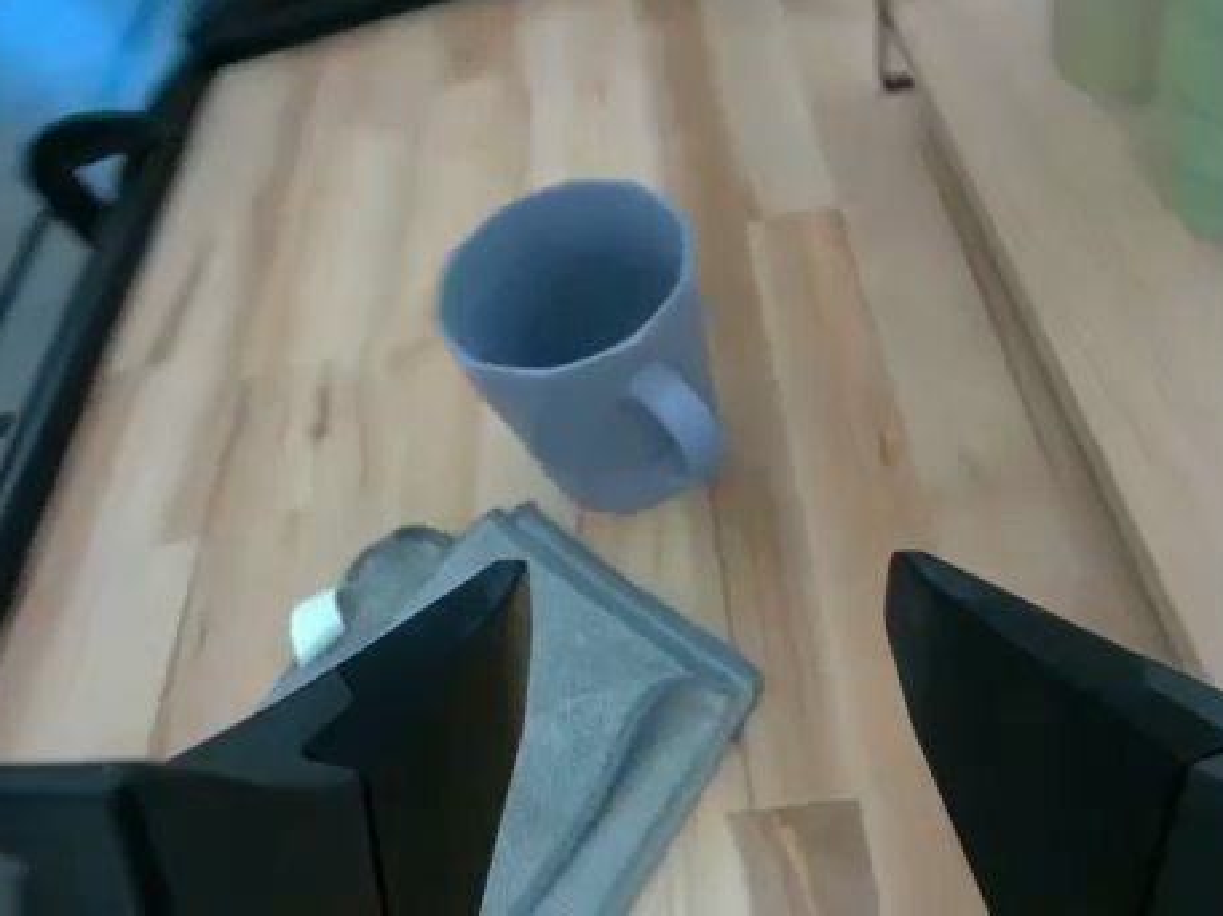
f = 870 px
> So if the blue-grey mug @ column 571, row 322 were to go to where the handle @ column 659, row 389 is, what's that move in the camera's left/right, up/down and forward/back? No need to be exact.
right by 3 cm; down by 3 cm; back by 8 cm
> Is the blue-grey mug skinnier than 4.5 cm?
no
